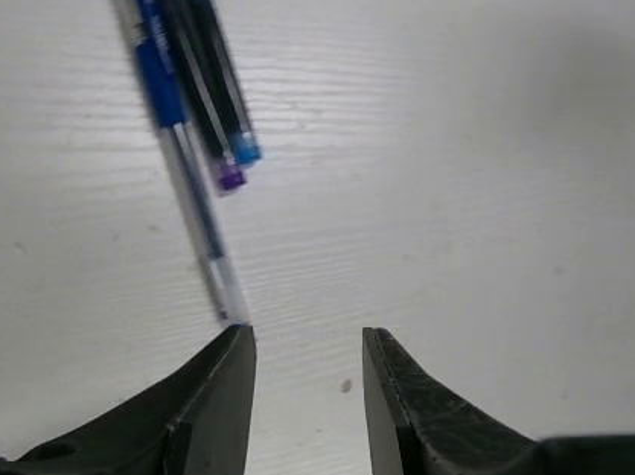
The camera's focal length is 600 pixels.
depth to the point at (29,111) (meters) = 0.200
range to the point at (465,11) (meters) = 0.282
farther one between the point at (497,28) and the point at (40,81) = point at (497,28)
